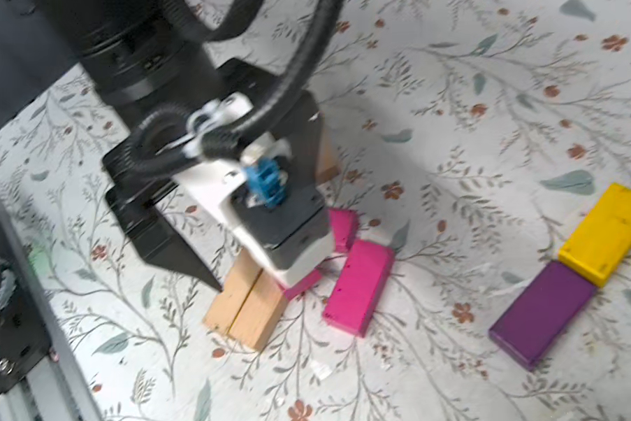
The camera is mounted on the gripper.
In this photo, the way the slanted block at column 355, row 296 must go, left or right, to reach the yellow block at column 592, row 252 is right.
In the camera's frame, moving the purple block at column 555, row 296 to where the yellow block at column 592, row 252 is takes 2.5 cm to the right, 2.4 cm up and 0.5 cm forward.
